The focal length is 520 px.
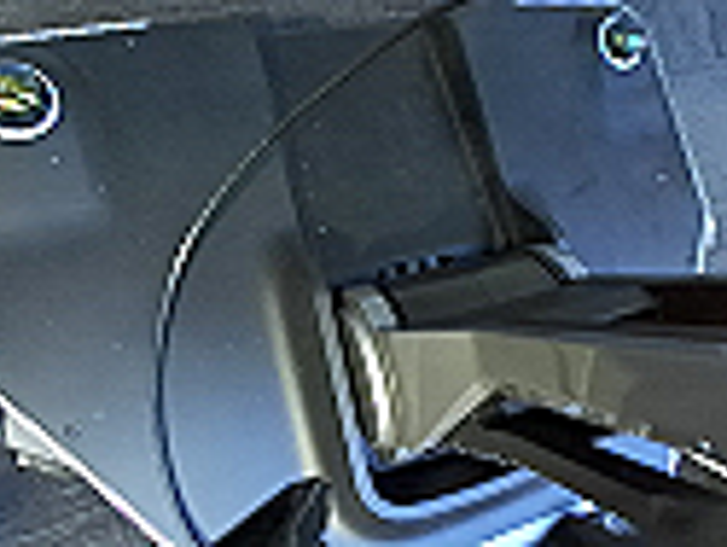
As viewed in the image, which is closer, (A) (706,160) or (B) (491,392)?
(B) (491,392)

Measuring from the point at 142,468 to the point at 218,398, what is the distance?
6.6 cm

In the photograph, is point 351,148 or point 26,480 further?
point 26,480

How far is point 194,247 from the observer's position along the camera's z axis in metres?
0.397

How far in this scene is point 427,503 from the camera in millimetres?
372

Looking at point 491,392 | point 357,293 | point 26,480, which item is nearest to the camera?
point 491,392

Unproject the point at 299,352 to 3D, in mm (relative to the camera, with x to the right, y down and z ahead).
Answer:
(-46, 58, 383)

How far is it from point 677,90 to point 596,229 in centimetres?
60.7

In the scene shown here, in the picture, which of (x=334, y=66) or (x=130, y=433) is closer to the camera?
(x=130, y=433)

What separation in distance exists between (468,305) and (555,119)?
0.259 m

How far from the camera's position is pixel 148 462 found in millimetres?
362

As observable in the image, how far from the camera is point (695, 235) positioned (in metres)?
0.523

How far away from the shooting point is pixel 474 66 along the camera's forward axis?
1.612 ft

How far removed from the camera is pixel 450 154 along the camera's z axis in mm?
503

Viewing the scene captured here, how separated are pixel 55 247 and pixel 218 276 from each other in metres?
0.110

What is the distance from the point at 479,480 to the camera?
15.40 inches

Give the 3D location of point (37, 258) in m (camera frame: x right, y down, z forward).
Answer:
(-0.222, -0.010, 0.367)

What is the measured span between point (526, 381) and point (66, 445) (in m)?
0.305

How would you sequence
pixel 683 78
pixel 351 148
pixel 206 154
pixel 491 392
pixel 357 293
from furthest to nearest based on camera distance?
pixel 683 78 > pixel 351 148 > pixel 206 154 > pixel 357 293 > pixel 491 392

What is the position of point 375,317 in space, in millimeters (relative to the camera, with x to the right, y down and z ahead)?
(8, 29, 339)

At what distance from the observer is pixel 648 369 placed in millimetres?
166

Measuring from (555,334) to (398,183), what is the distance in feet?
0.973

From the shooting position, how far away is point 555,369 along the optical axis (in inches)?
8.03
